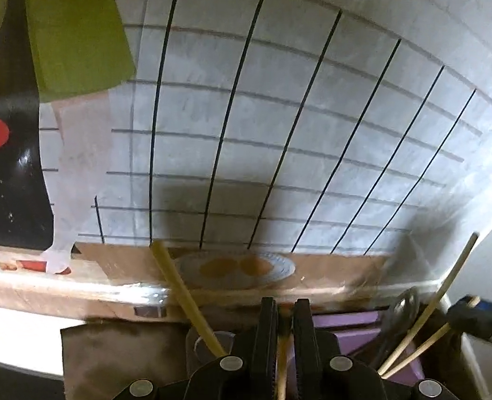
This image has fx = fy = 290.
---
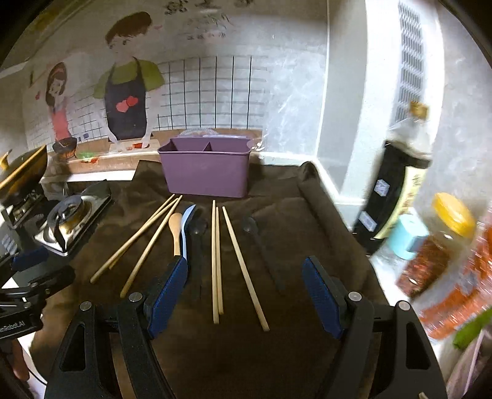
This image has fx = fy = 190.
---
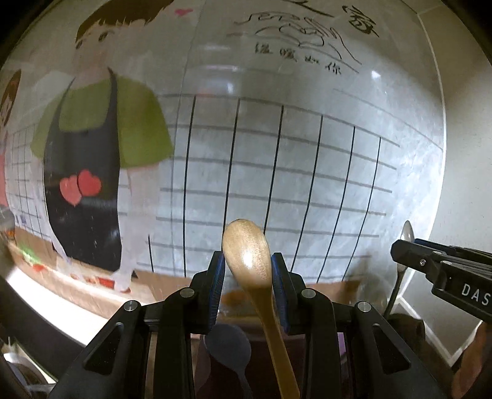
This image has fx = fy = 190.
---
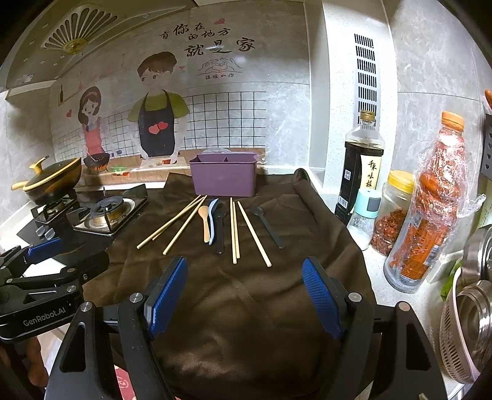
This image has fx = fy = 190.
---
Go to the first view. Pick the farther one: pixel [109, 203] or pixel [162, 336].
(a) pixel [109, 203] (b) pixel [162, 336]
(b) pixel [162, 336]

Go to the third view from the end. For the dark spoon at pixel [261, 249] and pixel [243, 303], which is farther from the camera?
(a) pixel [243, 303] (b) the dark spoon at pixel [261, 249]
(b) the dark spoon at pixel [261, 249]

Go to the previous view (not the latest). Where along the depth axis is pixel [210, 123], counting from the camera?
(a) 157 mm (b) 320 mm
(a) 157 mm

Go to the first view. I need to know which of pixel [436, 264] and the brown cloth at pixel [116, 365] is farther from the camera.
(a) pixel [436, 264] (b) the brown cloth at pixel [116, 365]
(a) pixel [436, 264]

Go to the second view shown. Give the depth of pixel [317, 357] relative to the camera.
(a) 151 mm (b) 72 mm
(a) 151 mm

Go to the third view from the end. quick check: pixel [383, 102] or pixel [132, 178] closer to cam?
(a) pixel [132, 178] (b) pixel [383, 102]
(b) pixel [383, 102]

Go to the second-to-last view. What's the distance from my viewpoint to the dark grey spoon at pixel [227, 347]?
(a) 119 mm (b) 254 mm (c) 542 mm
(a) 119 mm

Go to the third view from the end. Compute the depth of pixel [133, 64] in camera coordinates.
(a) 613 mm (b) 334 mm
(b) 334 mm

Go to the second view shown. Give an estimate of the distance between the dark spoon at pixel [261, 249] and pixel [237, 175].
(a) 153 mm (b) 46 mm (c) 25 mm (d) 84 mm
(a) 153 mm

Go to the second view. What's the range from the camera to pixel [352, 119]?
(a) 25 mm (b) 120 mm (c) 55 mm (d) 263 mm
(d) 263 mm

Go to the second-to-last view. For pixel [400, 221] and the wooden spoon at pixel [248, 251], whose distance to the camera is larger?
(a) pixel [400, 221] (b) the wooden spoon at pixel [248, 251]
(a) pixel [400, 221]

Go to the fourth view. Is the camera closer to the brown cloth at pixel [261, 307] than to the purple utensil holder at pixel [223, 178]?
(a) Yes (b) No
(a) Yes

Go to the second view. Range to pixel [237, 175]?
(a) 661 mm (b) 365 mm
(b) 365 mm

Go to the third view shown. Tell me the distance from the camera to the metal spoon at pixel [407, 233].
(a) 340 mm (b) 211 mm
(b) 211 mm

